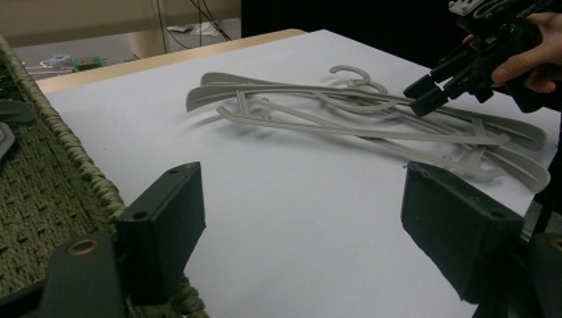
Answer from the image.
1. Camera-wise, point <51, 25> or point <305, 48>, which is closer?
Point <305, 48>.
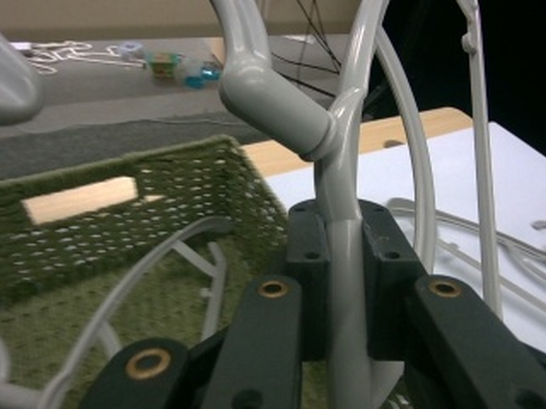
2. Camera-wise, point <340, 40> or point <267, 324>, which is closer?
Point <267, 324>.
